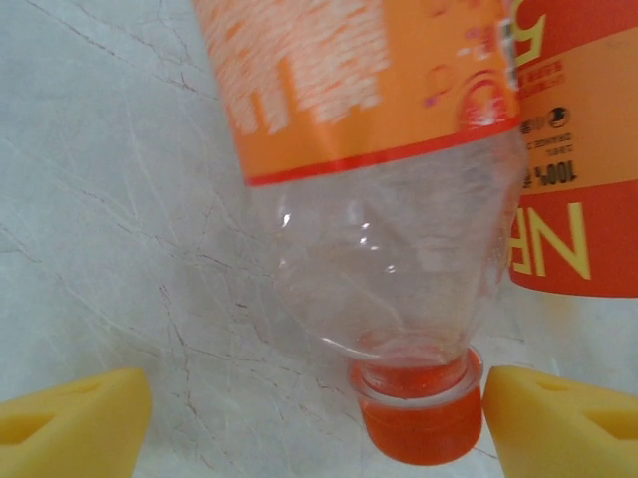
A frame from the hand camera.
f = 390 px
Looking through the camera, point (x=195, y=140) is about 10.7 centimeters away.
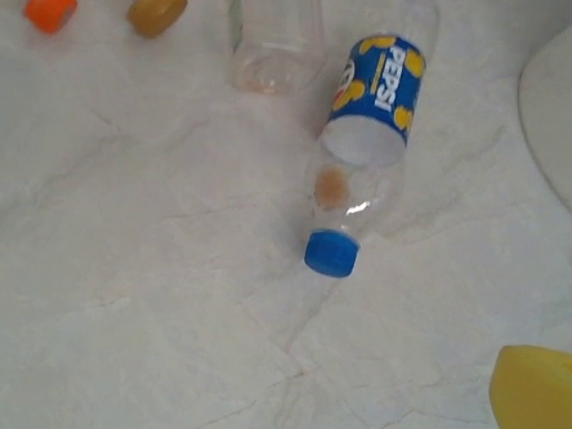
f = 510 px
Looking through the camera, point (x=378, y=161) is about 32.9 centimeters away.
